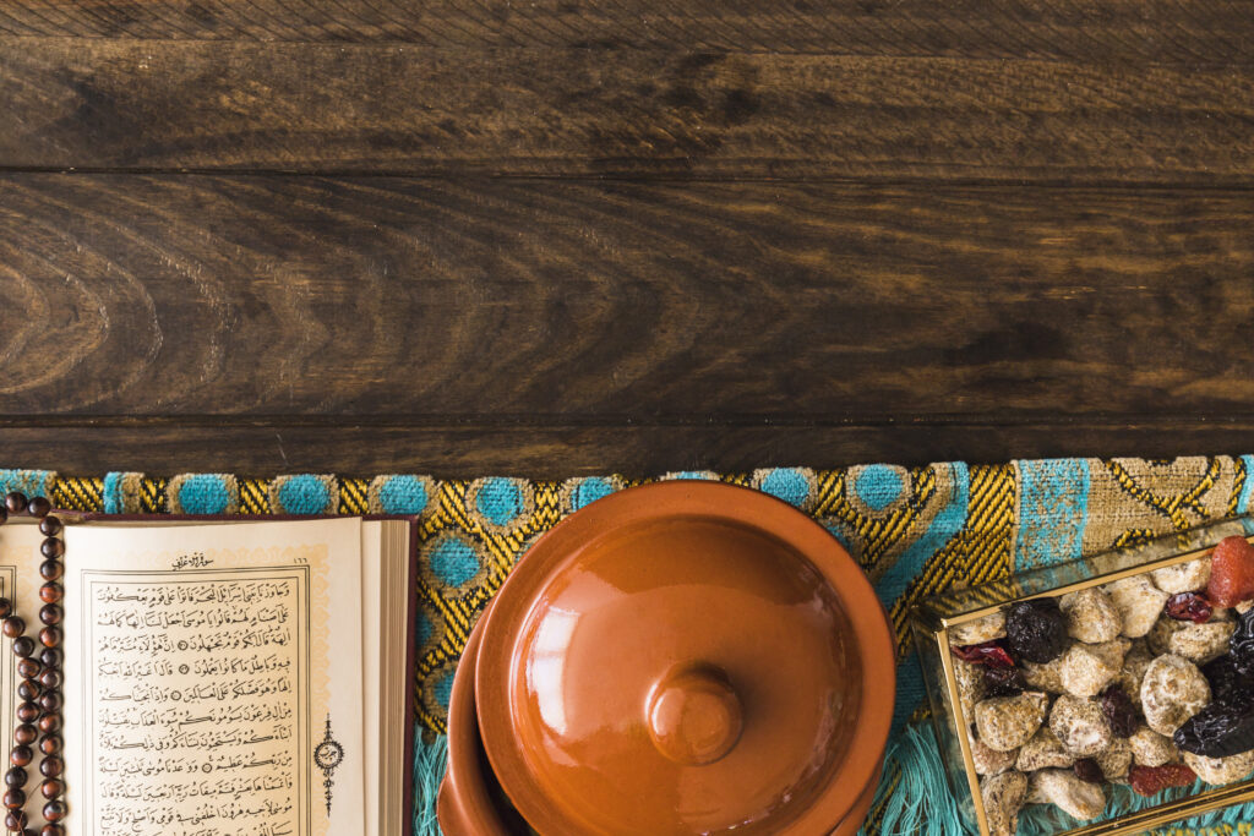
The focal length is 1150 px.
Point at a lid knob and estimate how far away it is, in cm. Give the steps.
Location: (694, 716)
Edges: (683, 764), (707, 668)
Apparent size = √((707 − 683)² + (764 − 668)²) = 99 px
Physical size ≈ 3.9 cm
Depth = focal length × physical size / apparent size = 1150 × 3.9 / 99 = 45.3 cm
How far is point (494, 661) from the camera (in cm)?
52.8
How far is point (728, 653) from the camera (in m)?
0.491
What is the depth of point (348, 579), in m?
0.594
